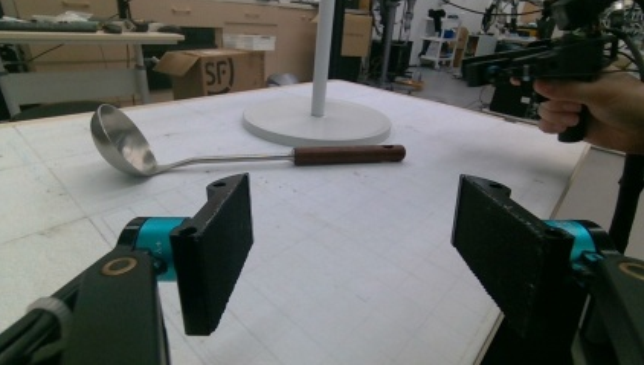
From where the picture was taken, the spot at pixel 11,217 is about 23 centimeters away.
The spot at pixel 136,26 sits 156 centimeters from the camera.
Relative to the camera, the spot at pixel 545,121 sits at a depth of 37 centimeters.
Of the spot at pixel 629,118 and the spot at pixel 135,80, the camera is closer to the spot at pixel 629,118.
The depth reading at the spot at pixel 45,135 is 37 centimeters.
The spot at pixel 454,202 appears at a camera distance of 30 centimeters.
